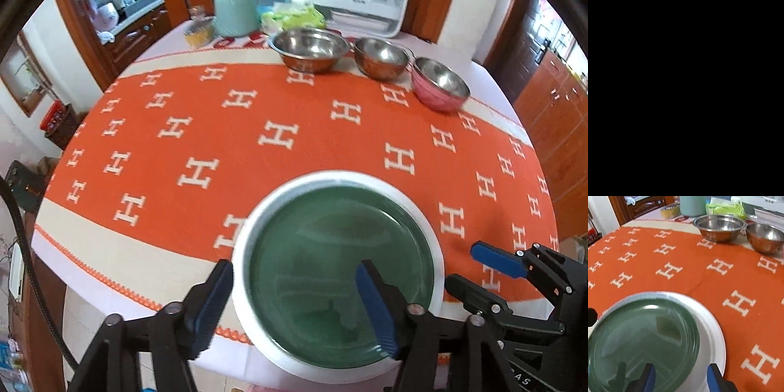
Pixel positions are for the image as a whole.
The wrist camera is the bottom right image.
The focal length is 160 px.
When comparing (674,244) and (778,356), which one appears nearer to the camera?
(778,356)

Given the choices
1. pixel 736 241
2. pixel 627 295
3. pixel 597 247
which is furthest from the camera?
pixel 597 247

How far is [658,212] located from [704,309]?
0.719 m

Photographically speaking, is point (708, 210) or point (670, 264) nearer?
point (670, 264)

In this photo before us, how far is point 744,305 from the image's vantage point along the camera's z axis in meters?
0.256

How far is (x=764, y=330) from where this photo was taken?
0.714 feet

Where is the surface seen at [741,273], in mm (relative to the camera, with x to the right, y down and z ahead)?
(116, -48, 317)

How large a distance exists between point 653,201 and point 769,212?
4.834 feet

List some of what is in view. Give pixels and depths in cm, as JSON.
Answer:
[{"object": "white plate", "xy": [714, 345], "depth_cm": 19.6}]

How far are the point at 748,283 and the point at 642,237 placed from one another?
15.89 inches

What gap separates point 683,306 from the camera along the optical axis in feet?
0.744

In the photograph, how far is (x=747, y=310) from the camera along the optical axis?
24.9cm

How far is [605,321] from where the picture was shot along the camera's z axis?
23.3 centimetres

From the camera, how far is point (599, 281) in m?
0.380

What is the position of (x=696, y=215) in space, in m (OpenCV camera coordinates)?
(0.046, -0.333, 0.596)

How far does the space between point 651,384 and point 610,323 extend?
0.172 metres

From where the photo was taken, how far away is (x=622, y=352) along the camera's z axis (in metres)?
0.200

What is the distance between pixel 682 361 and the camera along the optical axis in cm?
17.7
